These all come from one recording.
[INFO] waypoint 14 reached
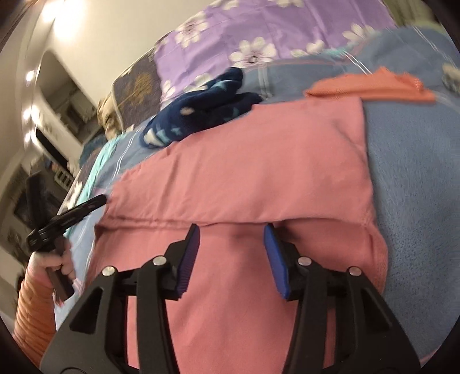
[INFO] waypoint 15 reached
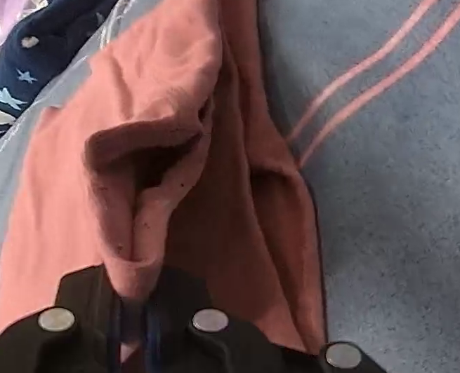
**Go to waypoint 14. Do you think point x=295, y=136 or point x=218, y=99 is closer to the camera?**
Point x=295, y=136

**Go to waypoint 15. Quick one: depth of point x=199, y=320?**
About 86 mm

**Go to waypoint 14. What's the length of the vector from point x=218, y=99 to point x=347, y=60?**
About 454 mm

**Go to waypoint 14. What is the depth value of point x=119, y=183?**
About 339 mm

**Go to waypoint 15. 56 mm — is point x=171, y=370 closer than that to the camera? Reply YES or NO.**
NO

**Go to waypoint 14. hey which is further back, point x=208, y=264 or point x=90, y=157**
Point x=90, y=157

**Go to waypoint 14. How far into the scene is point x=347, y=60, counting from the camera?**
About 359 mm

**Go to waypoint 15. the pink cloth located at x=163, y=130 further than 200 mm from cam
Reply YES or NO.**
NO

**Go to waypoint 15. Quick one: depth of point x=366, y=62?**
About 161 mm

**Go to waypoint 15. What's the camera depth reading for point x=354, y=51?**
About 167 mm

